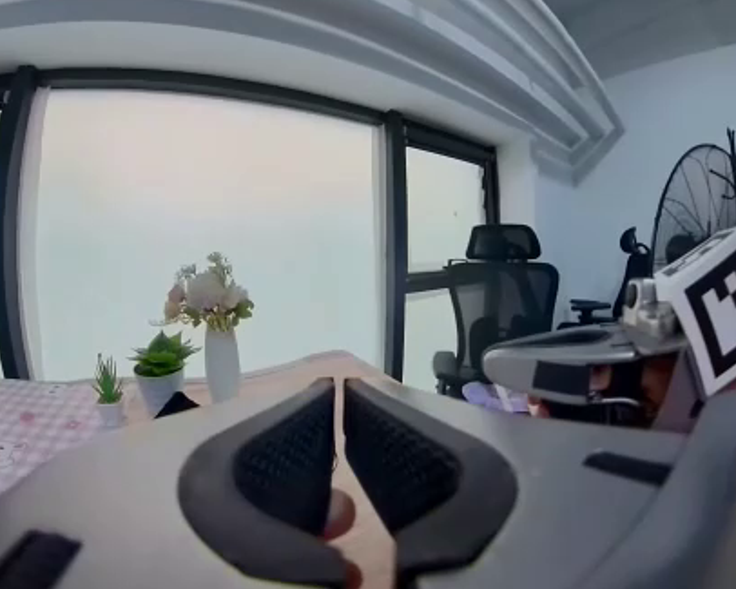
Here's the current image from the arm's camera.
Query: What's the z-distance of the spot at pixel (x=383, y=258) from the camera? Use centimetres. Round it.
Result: 139 centimetres, roughly.
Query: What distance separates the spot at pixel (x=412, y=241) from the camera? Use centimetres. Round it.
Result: About 149 centimetres.
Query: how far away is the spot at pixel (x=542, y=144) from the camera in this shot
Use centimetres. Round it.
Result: The depth is 175 centimetres.
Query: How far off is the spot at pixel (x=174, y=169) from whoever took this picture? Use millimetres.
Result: Its depth is about 835 millimetres.
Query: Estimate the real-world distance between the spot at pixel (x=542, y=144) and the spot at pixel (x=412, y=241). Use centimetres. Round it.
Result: About 143 centimetres, straight-line.
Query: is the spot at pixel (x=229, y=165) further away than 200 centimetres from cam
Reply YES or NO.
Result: NO
